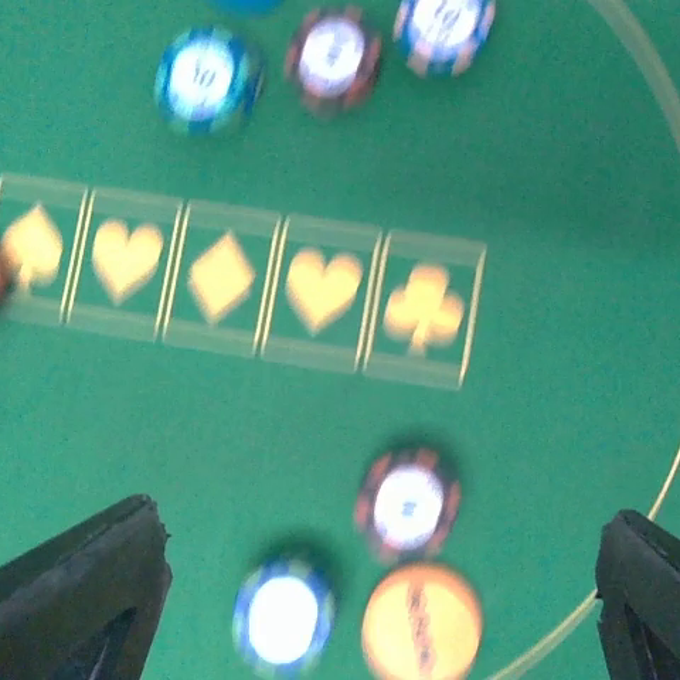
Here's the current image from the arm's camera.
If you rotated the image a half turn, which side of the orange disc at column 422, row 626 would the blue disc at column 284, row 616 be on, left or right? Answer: right
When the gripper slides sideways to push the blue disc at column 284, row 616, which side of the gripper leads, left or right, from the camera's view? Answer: left
